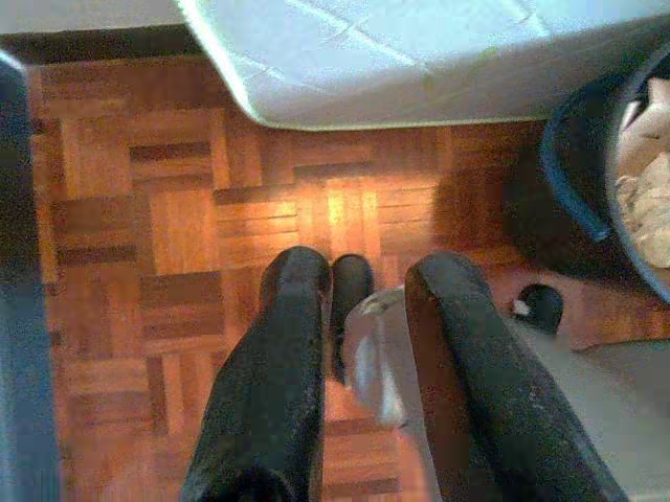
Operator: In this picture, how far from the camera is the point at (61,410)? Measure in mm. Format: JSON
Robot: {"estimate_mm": 618}
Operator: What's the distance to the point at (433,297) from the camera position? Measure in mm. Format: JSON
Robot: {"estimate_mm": 78}
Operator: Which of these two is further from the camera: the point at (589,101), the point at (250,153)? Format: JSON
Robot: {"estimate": "point at (250,153)"}
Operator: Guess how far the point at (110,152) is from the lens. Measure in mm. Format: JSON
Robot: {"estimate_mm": 612}
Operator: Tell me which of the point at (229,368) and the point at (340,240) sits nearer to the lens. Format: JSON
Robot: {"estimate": "point at (229,368)"}
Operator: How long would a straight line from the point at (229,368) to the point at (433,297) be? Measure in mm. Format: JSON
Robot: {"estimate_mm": 38}
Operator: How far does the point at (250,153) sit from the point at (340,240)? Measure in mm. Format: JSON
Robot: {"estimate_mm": 180}
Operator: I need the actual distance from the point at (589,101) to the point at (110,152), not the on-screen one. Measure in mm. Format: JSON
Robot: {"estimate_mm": 603}
